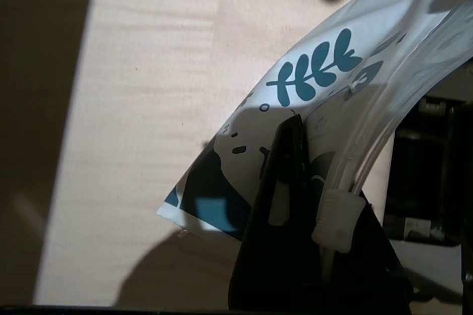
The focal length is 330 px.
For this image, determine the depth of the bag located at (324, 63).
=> Somewhere near 14 cm.
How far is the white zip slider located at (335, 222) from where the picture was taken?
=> 7 cm from the camera.
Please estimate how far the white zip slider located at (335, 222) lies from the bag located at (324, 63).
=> Approximately 8 cm.
